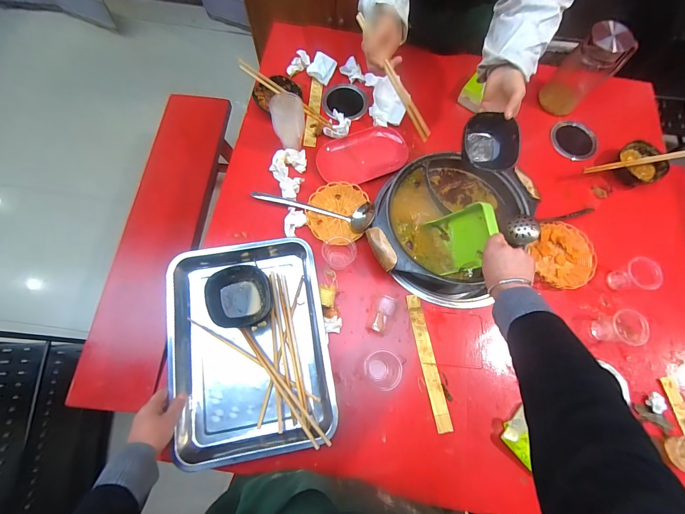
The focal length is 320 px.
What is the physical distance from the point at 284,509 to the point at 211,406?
257mm

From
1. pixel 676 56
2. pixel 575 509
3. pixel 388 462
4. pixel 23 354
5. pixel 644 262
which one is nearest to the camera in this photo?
pixel 575 509

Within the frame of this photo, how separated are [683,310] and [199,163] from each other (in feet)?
4.40

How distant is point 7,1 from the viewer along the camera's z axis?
1.56 m

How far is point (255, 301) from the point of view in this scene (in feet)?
2.03

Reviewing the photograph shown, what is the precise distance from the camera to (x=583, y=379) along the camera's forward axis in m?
0.33

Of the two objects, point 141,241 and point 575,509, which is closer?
point 575,509

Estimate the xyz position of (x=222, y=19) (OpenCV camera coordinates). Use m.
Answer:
(-0.658, -1.307, 1.756)

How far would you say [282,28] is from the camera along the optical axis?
0.90 metres

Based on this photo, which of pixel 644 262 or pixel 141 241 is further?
pixel 141 241

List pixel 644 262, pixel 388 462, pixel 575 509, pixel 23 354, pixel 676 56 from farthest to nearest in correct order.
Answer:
1. pixel 676 56
2. pixel 23 354
3. pixel 644 262
4. pixel 388 462
5. pixel 575 509

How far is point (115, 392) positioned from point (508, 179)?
3.808ft

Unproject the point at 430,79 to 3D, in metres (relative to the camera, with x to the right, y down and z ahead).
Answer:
(0.252, -0.508, 0.914)

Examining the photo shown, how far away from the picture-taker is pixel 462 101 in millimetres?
825

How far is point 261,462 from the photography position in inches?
21.93

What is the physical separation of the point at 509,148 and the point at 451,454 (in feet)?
1.86

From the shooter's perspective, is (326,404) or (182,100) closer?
(326,404)

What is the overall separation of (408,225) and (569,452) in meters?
0.47

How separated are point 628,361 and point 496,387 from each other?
11.48 inches

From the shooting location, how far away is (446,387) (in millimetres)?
623

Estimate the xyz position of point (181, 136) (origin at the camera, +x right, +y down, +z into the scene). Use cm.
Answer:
(-54.6, -40.6, 108.1)

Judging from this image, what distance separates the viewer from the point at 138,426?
0.49 metres

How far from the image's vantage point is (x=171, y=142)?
1069mm
